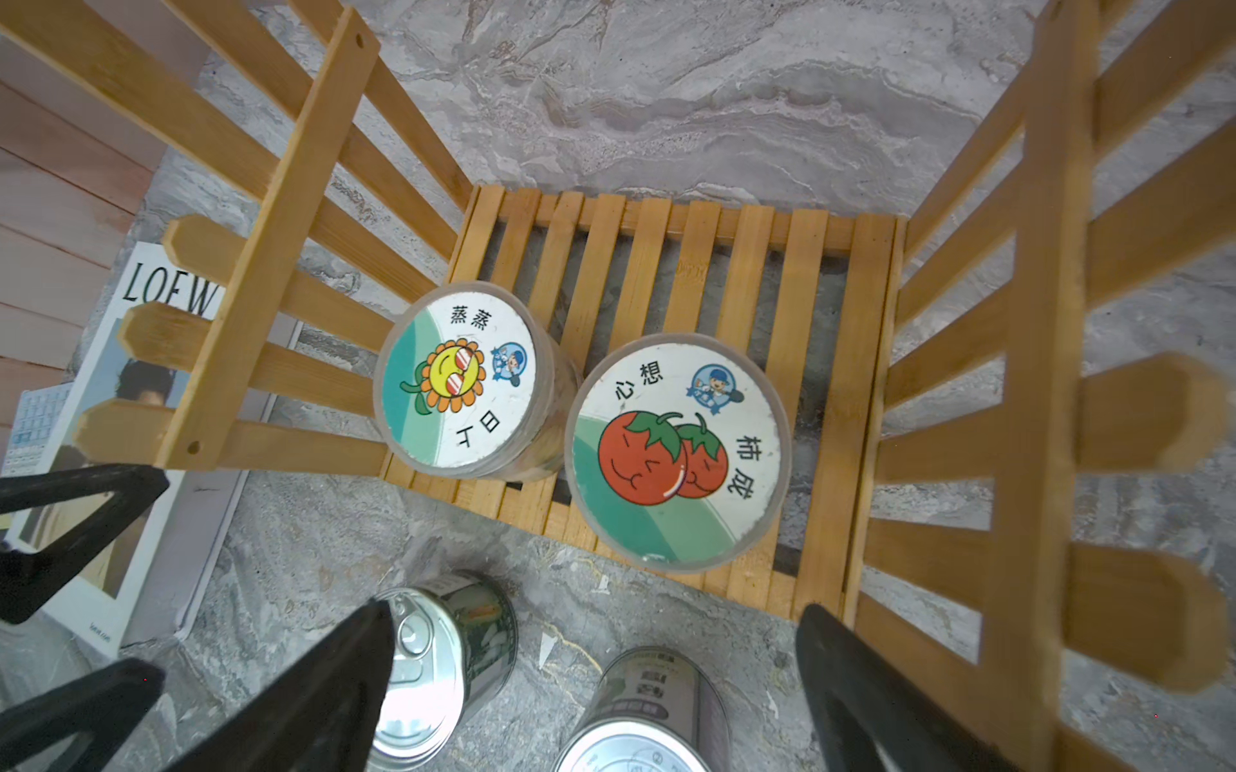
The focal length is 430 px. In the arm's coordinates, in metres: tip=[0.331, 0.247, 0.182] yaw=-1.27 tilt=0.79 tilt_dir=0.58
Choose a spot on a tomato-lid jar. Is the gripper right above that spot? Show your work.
Tomato-lid jar: pixel (680, 435)
Spot straight below the gripper: (672, 559)
Error right in the picture ~ 0.015 m
Error up in the picture ~ 0.049 m
Picture right, in the arm's axes = (cos(yaw), sin(yaw)) = (cos(-1.27), sin(-1.27)) = (0.296, -0.955)
Picture up, in the arm's axes = (-sin(yaw), cos(yaw)) = (0.955, 0.296)
Move = error right * picture right + error up * picture up = 0.015 * (0.296, -0.955) + 0.049 * (0.955, 0.296) = (0.051, 0.000) m
Target = tip + move = (0.331, 0.247) + (0.051, 0.000) = (0.382, 0.247) m
Length of the move = sqrt(0.051**2 + 0.000**2) = 0.051 m
Lined up (within 0.02 m)? 0.051 >= 0.02, so no
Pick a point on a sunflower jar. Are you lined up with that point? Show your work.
Sunflower jar: pixel (474, 381)
Spot straight below the gripper: (672, 559)
Error right in the picture ~ -0.071 m
Error up in the picture ~ 0.073 m
Picture right, in the arm's axes = (cos(yaw), sin(yaw)) = (cos(-1.27), sin(-1.27)) = (0.296, -0.955)
Picture up, in the arm's axes = (-sin(yaw), cos(yaw)) = (0.955, 0.296)
Move = error right * picture right + error up * picture up = -0.071 * (0.296, -0.955) + 0.073 * (0.955, 0.296) = (0.049, 0.089) m
Target = tip + move = (0.331, 0.247) + (0.049, 0.089) = (0.380, 0.336) m
Length of the move = sqrt(0.049**2 + 0.089**2) = 0.102 m
Lined up (within 0.02 m)? 0.102 >= 0.02, so no
